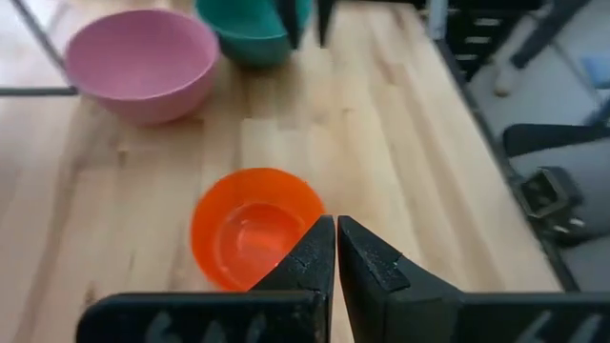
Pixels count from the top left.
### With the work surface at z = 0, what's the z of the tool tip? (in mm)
193mm

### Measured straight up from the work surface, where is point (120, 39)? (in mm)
54mm

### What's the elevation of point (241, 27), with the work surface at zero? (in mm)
18mm

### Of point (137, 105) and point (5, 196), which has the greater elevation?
point (137, 105)

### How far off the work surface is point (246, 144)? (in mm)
0mm

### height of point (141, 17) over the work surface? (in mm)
68mm

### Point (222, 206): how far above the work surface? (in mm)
20mm

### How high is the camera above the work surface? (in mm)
294mm

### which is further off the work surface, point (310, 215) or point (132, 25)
point (132, 25)

